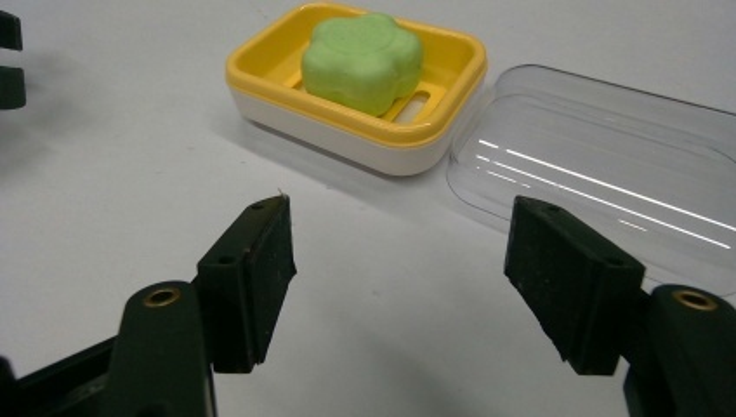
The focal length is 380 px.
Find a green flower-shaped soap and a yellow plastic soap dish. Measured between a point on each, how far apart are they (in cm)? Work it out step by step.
Green flower-shaped soap: at (361, 59), depth ≈ 18.5 cm
Yellow plastic soap dish: at (396, 143), depth ≈ 17.0 cm
Gap in the image plane ≈ 4.6 cm
Depth gap = 18.5 - 17.0 = 1.5 cm
Total distance = √(gap in the image plane² + depth gap²) = √(4.6² + 1.5²) = 4.8 cm
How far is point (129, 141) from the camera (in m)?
0.227
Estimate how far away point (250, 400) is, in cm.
13.8
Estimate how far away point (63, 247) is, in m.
0.183
